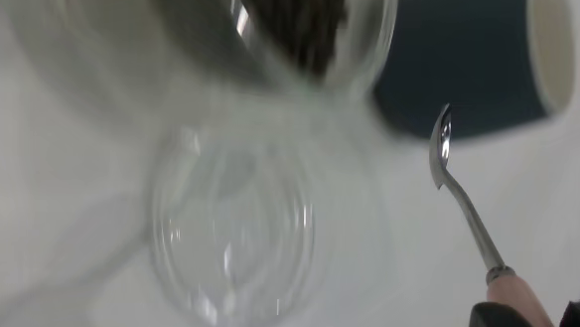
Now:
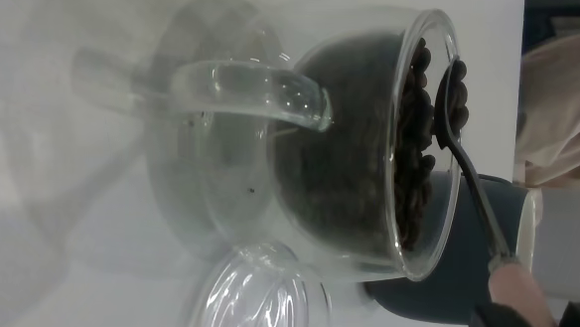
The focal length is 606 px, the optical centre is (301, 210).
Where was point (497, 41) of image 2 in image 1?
out of view
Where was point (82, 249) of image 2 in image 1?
out of view
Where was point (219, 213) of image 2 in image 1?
[157, 92]
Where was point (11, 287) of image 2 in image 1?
out of view
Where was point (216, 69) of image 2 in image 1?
out of view
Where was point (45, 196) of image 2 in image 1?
out of view
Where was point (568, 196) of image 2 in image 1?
out of view
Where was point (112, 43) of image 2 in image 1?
out of view
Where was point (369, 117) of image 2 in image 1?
out of view
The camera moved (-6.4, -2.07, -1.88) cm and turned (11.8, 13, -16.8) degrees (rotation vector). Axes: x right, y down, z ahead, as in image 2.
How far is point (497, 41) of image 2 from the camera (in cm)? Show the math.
Same point in image 1: out of view, so can't triangulate
Depth ≈ 70.3 cm
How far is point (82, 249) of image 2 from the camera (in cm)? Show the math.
Same point in image 1: out of view, so can't triangulate
Depth ≈ 18.0 cm
